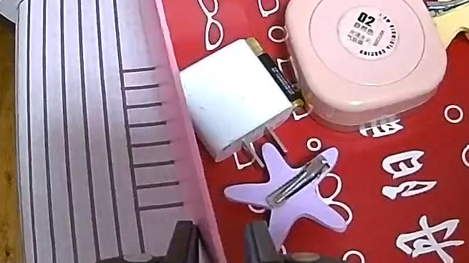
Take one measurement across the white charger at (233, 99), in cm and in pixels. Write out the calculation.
Actual span ~ 4.5 cm
Opposite edges: (206, 56), (258, 137)
Span in pixels = sqrt((258 - 206)**2 + (137 - 56)**2) = 96 px
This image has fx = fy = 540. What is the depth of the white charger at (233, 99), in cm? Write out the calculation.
Distance from the camera = focal length * actual span / span in pixels = 540 * 4.5 / 96 = 25.3 cm
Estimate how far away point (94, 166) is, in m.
0.251
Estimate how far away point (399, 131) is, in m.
0.253
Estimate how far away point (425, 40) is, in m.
0.247
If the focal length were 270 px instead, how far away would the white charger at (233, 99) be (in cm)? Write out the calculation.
Distance from the camera = focal length * actual span / span in pixels = 270 * 4.5 / 96 = 12.7 cm
